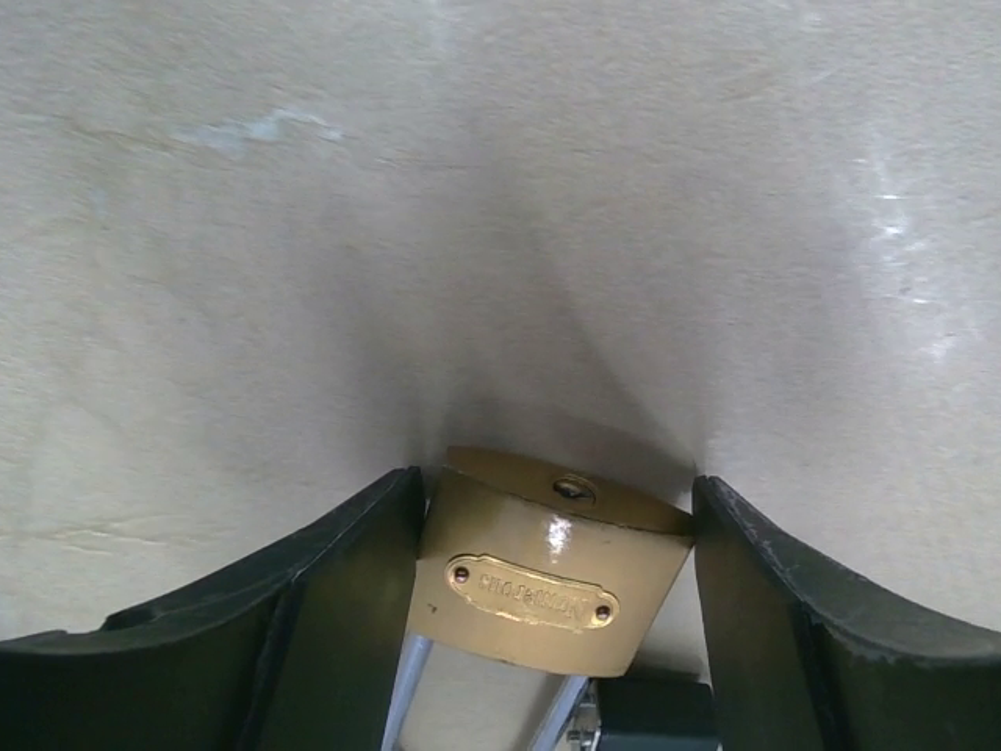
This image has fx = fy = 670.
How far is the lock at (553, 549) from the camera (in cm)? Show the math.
True size ~ 4.0 cm
Edge pixels: (519, 663), (576, 473)
Size in the image = sqrt((576 - 519)**2 + (663 - 473)**2) = 198 px
Depth = focal length * true size / size in the image = 670 * 4.0 / 198 = 13.5 cm
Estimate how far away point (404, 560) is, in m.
0.101
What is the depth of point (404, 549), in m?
0.100
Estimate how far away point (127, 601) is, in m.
0.160
